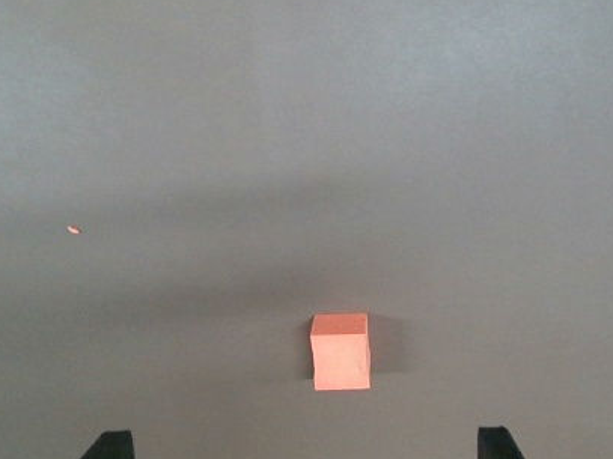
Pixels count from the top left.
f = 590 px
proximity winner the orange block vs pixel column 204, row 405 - the orange block
